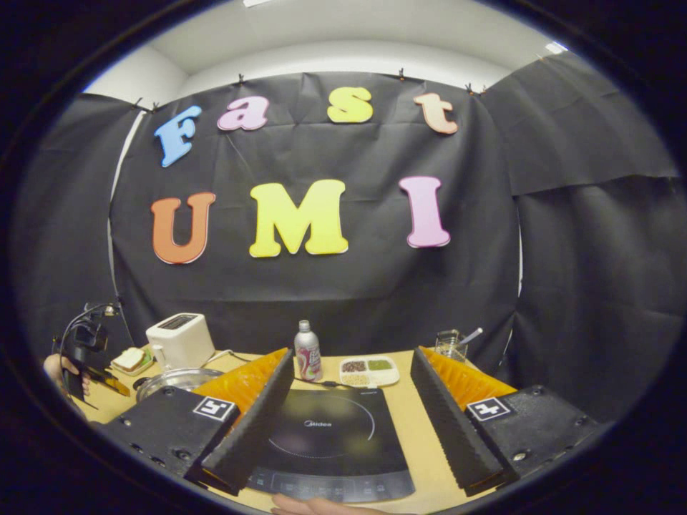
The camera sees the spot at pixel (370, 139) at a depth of 80.3 cm.
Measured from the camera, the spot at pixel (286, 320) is 80.4 cm away.
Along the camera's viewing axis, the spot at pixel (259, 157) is 76.8 cm out.
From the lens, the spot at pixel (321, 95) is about 77.2 cm away.
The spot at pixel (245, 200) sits 77.5 cm from the camera.
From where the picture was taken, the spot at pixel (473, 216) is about 79.7 cm away.
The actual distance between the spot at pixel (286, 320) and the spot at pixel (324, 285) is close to 20.6 cm.
